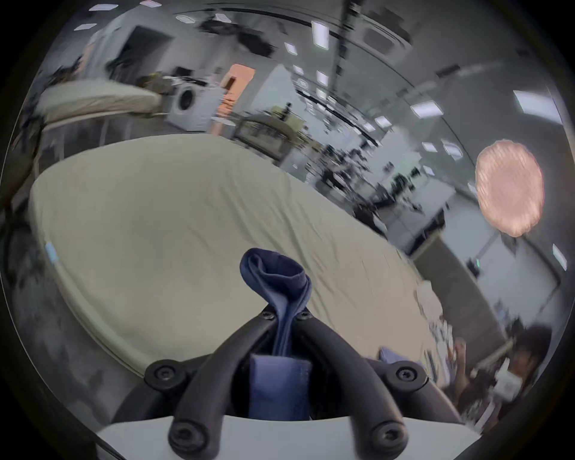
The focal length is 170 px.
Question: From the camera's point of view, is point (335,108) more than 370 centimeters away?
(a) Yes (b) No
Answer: a

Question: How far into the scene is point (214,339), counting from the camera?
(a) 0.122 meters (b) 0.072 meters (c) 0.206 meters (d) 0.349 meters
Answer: c

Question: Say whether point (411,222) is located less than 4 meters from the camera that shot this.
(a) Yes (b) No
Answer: a

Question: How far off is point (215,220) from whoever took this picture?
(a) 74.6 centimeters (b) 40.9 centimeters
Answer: b

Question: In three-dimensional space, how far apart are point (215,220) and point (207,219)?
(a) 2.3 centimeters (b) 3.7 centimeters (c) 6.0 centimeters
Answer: a

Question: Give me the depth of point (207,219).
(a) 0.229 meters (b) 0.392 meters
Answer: b

